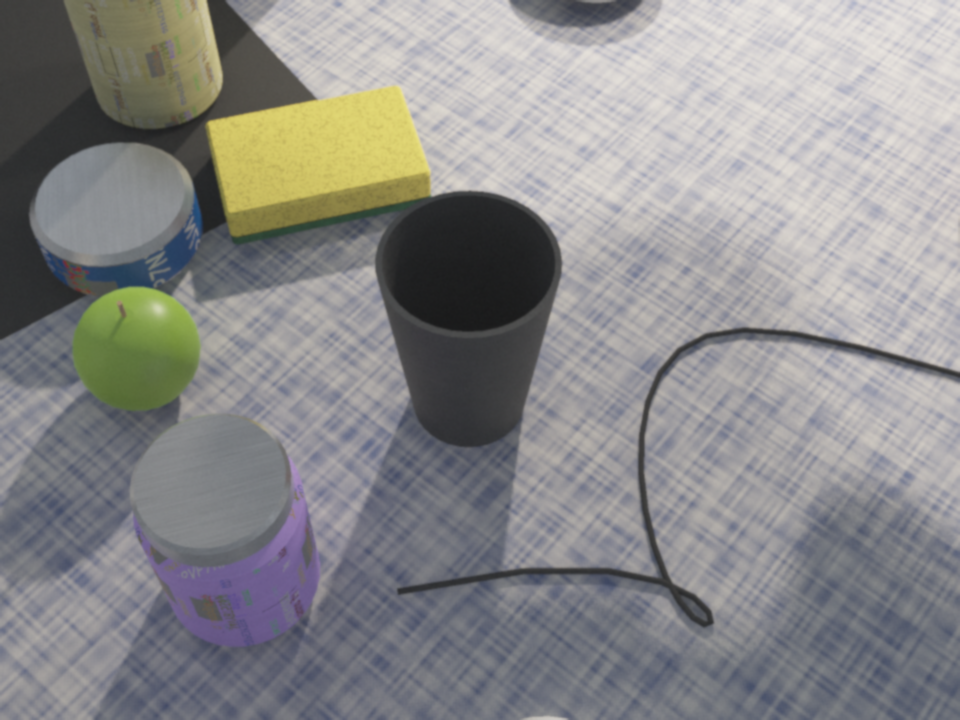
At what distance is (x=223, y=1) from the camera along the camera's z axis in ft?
2.606

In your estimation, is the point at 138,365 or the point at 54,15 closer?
the point at 138,365

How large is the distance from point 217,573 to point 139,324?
149mm

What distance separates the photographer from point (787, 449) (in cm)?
61.6

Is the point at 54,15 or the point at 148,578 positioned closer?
the point at 148,578

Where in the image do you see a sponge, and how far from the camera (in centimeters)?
[318,164], 68.3 centimeters

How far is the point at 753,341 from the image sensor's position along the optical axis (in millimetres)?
652

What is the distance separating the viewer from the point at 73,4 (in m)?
0.662

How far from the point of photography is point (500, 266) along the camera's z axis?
58.9 centimetres

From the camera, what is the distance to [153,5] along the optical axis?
25.90 inches

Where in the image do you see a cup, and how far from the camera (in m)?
(468, 288), 0.606 m

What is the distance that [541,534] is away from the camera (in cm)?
59.0

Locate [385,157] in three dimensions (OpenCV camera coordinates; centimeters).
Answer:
(-5.2, -11.1, 68.6)

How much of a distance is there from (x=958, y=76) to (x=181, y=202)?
1.533 ft

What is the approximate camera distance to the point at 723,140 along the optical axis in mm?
731

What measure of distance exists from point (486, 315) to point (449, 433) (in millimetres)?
62

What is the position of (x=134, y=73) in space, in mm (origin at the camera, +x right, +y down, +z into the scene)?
(-190, -157, 690)

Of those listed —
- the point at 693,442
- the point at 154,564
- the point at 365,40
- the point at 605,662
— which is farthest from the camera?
the point at 365,40

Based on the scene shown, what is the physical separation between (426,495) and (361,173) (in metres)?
0.188
